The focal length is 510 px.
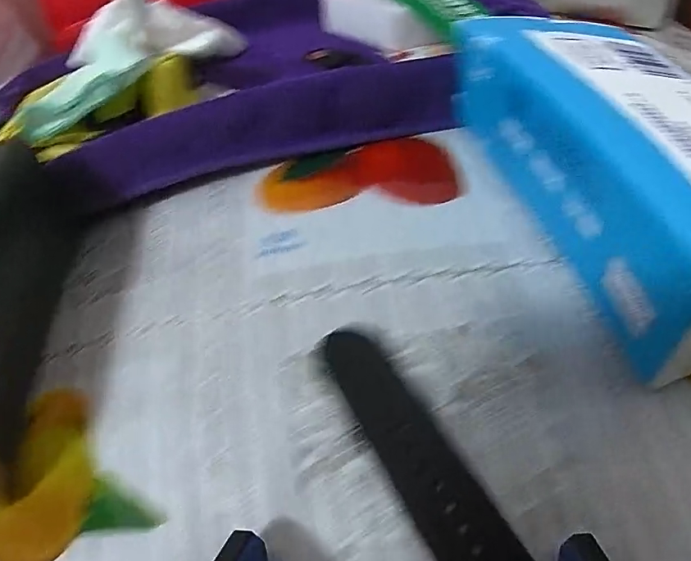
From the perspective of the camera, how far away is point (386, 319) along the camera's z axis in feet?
0.517

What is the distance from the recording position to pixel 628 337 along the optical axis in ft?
0.438

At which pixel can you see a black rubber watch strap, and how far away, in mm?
(419, 473), 119 mm

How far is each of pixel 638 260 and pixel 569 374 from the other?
0.134ft

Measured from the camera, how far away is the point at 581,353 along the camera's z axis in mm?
143

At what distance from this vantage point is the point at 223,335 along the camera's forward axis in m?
0.160

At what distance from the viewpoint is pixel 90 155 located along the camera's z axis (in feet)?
0.615

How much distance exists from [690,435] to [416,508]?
0.086m

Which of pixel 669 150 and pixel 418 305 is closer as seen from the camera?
pixel 669 150

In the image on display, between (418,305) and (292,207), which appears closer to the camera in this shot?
(418,305)

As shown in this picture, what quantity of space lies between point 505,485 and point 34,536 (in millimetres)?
140

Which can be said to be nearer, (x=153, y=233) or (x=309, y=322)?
(x=309, y=322)

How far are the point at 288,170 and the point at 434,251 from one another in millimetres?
77

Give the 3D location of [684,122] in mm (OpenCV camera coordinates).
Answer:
(105, -60, 133)

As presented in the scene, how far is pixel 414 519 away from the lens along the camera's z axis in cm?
11.2

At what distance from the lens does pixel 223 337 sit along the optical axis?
0.524 feet

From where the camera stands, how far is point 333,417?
0.444ft

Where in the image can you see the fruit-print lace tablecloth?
[222, 301]

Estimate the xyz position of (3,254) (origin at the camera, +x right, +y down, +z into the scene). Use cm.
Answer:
(-11.6, -1.7, 14.3)
